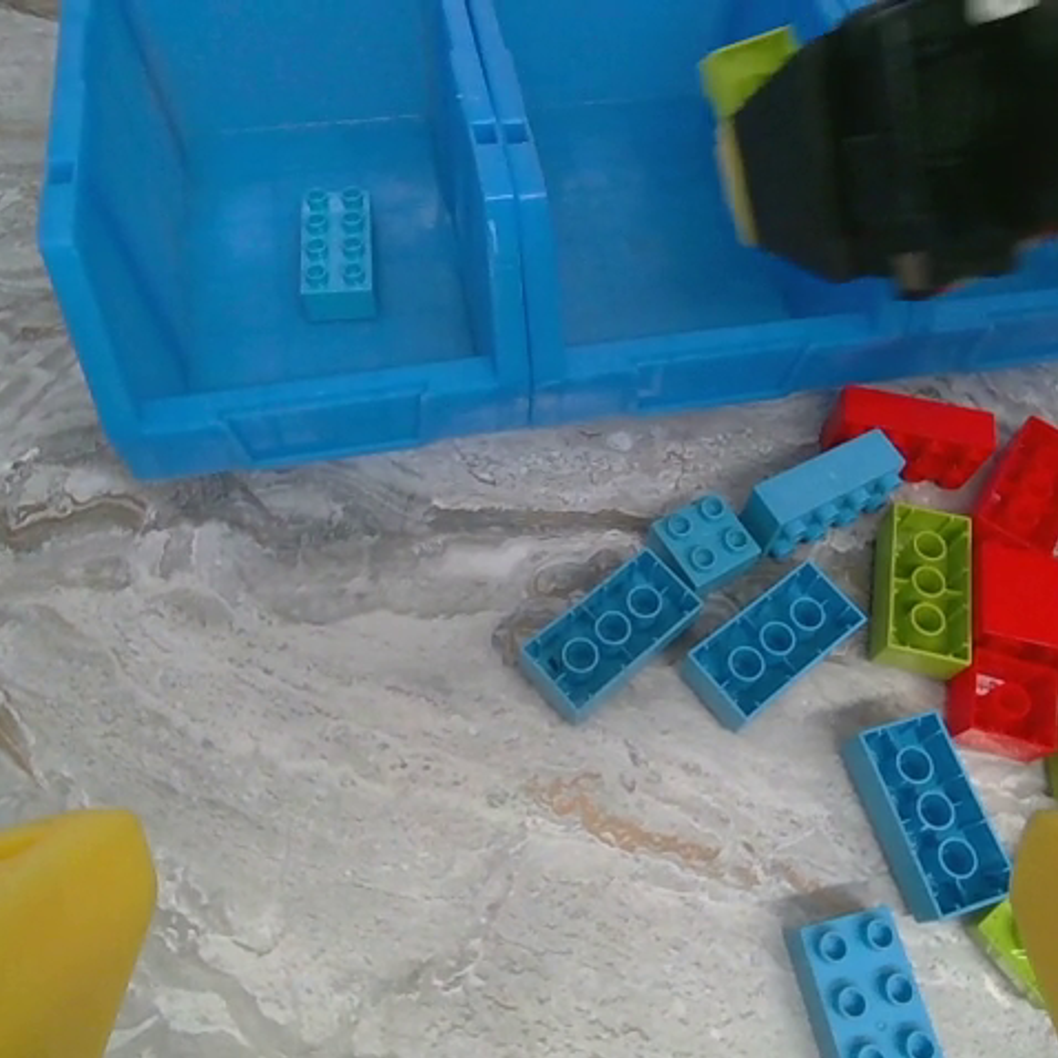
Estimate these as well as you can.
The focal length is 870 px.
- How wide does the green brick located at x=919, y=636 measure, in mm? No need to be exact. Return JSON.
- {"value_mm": 37}
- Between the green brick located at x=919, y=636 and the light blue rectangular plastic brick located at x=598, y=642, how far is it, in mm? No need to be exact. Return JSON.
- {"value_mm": 122}
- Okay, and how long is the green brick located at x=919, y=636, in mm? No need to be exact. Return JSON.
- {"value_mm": 67}
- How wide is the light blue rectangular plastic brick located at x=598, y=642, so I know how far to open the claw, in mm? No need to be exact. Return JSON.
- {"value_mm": 32}
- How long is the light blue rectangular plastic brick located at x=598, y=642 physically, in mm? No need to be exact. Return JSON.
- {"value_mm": 68}
